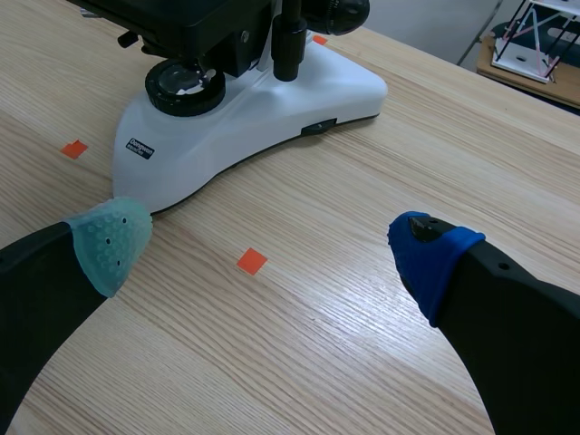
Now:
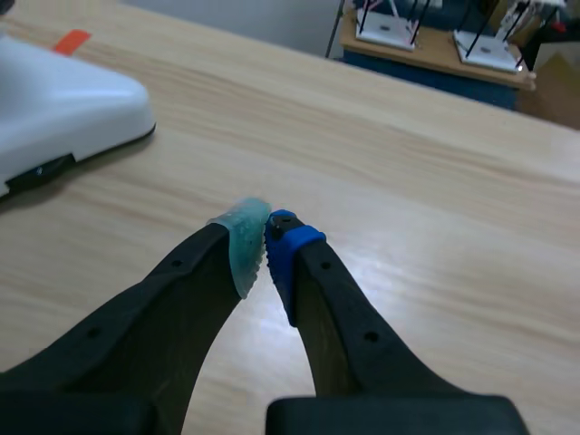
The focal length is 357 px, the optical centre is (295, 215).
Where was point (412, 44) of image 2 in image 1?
[547, 77]
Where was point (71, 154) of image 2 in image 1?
[335, 119]
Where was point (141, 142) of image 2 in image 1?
[368, 120]
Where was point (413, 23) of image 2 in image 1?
[552, 57]
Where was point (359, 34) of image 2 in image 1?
[495, 61]
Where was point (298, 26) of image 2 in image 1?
[431, 45]
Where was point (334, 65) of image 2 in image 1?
[503, 88]
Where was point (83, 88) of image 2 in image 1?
[354, 78]
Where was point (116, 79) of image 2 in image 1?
[370, 75]
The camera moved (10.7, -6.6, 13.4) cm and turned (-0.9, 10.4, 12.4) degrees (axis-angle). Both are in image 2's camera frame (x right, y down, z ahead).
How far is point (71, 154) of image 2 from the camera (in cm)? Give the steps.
In image 1: (335, 119)
Lens distortion: small
Without the rotation = (335, 119) rotated by (0.9, -10.4, -12.4) degrees = (248, 113)
Shift in x = 248 - 71 = 177 px
Pixels from centre = 248 - 295 = -47 px
Depth = (focal length * move right - pixels from centre * move ahead) / shift = (357 * 10.7 - (-47) * 13.4) / 177 = (3819.9 - (-629.8)) / 177 = 4449.7 / 177 = 25.1 cm
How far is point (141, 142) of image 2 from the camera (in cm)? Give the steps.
In image 1: (368, 120)
Lens distortion: small
Without the rotation = (368, 120) rotated by (0.9, -10.4, -12.4) degrees = (281, 109)
Shift in x = 281 - 141 = 140 px
Pixels from centre = 281 - 295 = -14 px
Depth = (focal length * move right - pixels from centre * move ahead) / shift = (357 * 10.7 - (-14) * 13.4) / 140 = (3819.9 - (-187.6)) / 140 = 4007.5 / 140 = 28.6 cm
